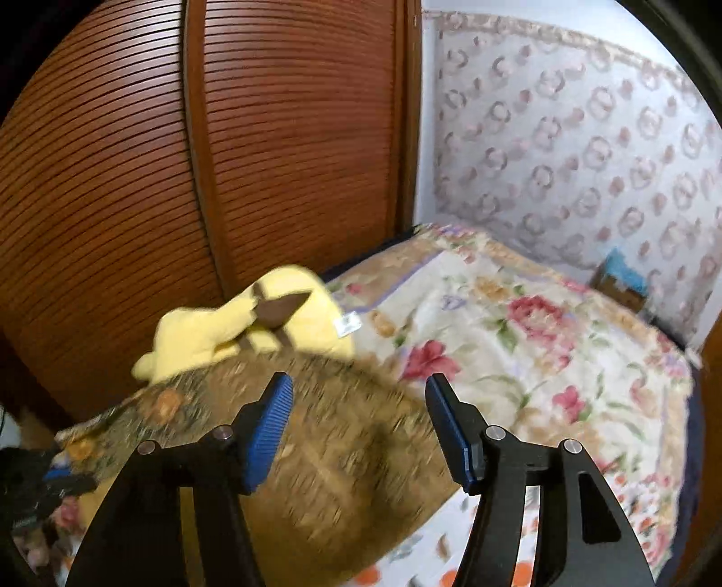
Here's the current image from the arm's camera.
Q: Compare pixel (431, 323) with pixel (216, 199): which one is closer to the camera? Reply in plain English.
A: Of the two, pixel (431, 323) and pixel (216, 199), the one nearest the camera is pixel (216, 199).
Q: Compare pixel (243, 140) with pixel (466, 178): which one is closer to the camera? Reply in plain English.
A: Of the two, pixel (243, 140) and pixel (466, 178), the one nearest the camera is pixel (243, 140).
Q: Compare pixel (561, 223) with pixel (524, 402): which one is closer to the camera? Reply in plain English.
A: Of the two, pixel (561, 223) and pixel (524, 402), the one nearest the camera is pixel (524, 402).
Q: Estimate the camera's range to pixel (135, 328). Reply in plain English.
A: The depth of pixel (135, 328) is 0.564 metres.
Q: how far between pixel (135, 328) and pixel (466, 178)
Reply in plain English.
A: Pixel (135, 328) and pixel (466, 178) sit about 1.922 metres from each other.
Q: Not the pixel distance, the real one: how far is pixel (561, 223) from pixel (524, 402)? Reply in plain English.
A: As the crow flies, pixel (561, 223) to pixel (524, 402) is 1.329 metres.
